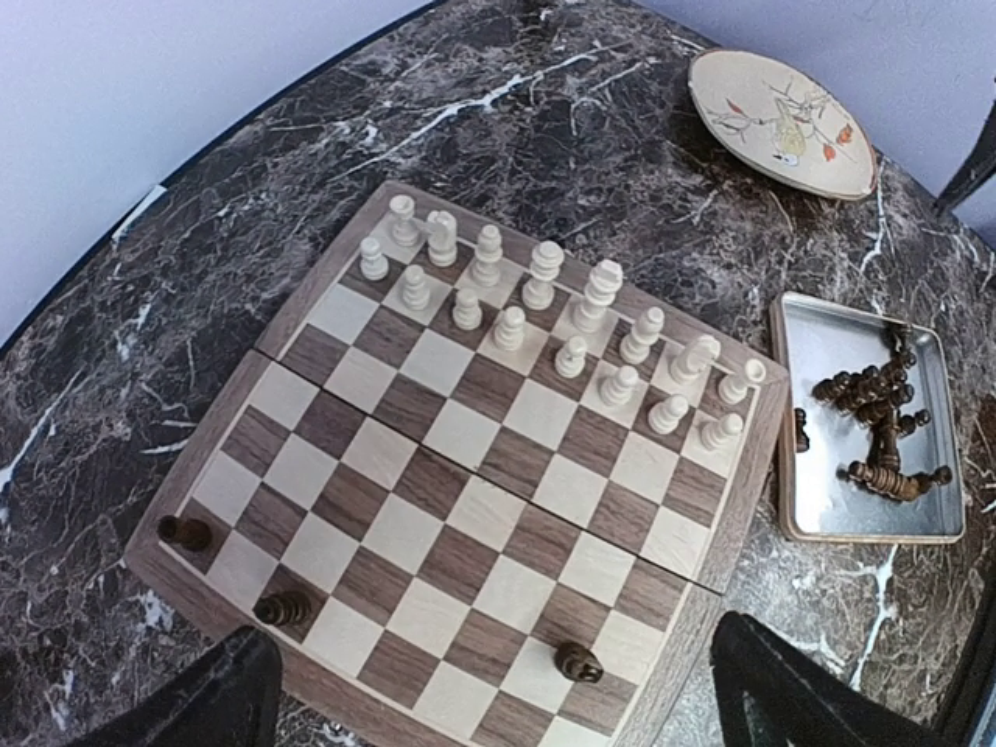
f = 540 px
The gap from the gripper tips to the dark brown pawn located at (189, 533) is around 19.8 cm.
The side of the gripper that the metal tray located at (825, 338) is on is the right.
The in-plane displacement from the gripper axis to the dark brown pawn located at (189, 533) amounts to 14.6 cm to the left and 7.4 cm down.
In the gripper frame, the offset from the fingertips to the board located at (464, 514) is 1.3 cm to the left, 7.7 cm down and 14.2 cm forward.
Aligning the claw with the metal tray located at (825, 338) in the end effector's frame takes 24.0 cm to the right and 2.3 cm down.
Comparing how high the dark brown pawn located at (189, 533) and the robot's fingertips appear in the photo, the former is higher.
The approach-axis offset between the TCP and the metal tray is 25.1 cm.
